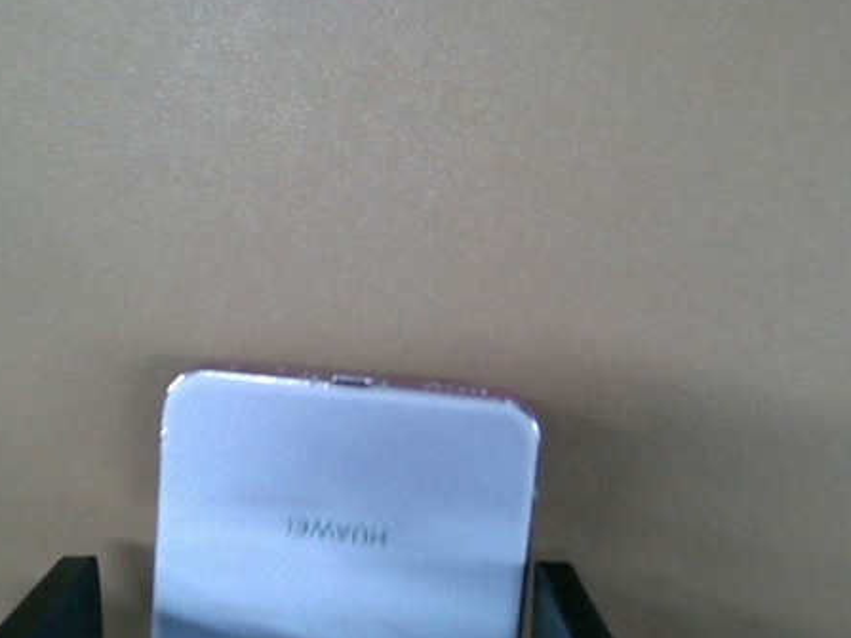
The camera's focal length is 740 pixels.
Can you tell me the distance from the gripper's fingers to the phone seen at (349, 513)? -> Approx. 0.033 metres.
